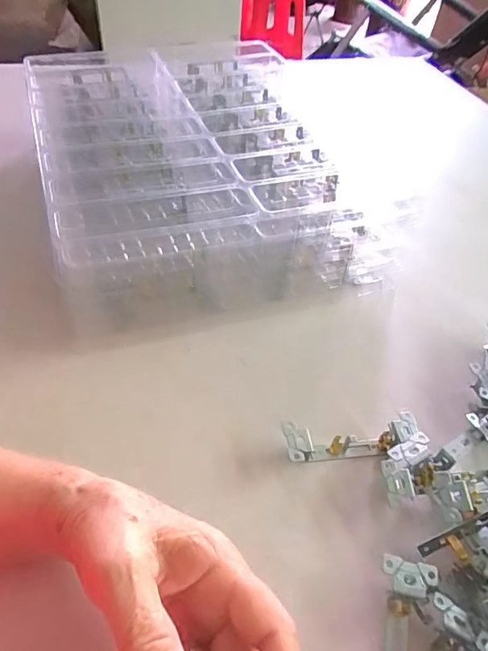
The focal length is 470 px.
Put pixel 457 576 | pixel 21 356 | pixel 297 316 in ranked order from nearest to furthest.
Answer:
pixel 457 576, pixel 21 356, pixel 297 316

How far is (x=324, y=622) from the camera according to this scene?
30.3 cm

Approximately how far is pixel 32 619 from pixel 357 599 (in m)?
0.199

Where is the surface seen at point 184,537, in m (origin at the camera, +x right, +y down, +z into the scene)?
(-0.029, 0.105, 0.232)

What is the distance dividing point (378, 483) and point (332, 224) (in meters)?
0.231

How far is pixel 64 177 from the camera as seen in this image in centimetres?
47.2

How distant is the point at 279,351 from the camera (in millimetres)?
448

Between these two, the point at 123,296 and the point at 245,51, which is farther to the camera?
the point at 245,51

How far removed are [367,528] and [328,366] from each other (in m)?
0.156

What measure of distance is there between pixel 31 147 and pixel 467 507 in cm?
69.3

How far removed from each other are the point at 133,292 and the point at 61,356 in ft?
0.280

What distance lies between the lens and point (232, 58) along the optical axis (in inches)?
27.27

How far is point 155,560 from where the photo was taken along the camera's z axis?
223 millimetres

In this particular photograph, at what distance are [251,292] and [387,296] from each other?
153mm

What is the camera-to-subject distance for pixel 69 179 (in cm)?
47.0

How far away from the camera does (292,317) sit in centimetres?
47.6

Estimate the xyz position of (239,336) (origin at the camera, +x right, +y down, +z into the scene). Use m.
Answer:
(-0.004, 0.010, 0.452)

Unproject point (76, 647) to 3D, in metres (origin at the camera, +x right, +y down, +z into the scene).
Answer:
(-0.094, 0.181, 0.264)

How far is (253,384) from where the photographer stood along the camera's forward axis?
0.425 m

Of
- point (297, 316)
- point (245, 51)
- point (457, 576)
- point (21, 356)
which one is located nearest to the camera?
point (457, 576)

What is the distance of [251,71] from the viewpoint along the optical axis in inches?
26.51

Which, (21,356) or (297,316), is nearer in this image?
(21,356)
